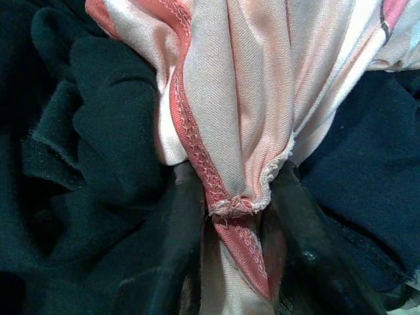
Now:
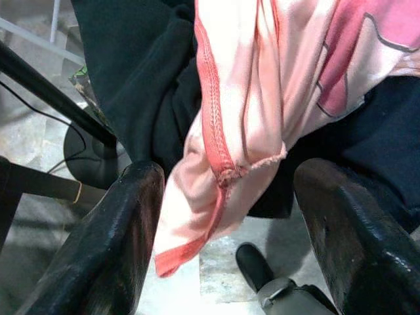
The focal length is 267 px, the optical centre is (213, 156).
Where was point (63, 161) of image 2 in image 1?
out of view
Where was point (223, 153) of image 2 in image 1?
moved
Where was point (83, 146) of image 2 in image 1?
out of view
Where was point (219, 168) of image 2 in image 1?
moved
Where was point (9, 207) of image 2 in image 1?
out of view
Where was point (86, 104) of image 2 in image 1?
out of view
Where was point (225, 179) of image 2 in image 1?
moved
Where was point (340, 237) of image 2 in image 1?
on the gripper
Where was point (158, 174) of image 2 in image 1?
on the gripper
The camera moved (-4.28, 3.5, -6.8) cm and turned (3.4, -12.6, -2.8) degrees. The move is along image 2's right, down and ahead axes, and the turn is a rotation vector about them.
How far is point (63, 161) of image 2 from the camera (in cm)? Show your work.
Same point in image 1: out of view, so can't triangulate
Estimated depth ~ 77.6 cm
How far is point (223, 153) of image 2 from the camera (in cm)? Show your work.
Same point in image 1: it moved, so can't triangulate
Estimated depth ~ 9.6 cm
